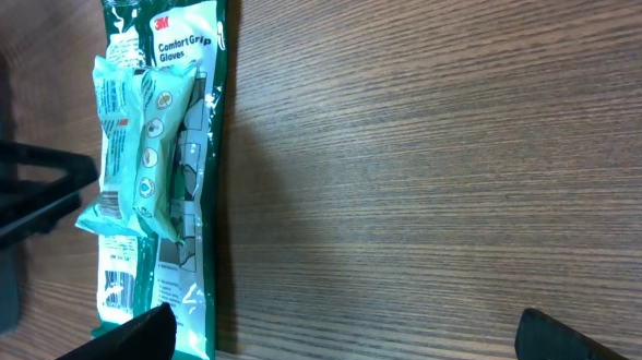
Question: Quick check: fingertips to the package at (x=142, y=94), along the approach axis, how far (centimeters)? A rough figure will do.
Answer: 16

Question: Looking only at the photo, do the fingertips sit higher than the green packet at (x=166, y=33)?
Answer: no

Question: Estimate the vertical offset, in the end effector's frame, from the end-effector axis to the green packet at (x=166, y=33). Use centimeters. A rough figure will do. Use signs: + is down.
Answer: -7

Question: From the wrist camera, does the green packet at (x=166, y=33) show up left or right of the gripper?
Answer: left

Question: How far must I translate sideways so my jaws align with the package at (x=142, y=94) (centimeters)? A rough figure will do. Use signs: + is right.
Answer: -13

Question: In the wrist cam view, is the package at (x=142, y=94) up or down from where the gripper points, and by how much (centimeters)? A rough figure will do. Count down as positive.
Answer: -4

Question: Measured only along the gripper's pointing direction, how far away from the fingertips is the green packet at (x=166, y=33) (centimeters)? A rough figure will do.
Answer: 20

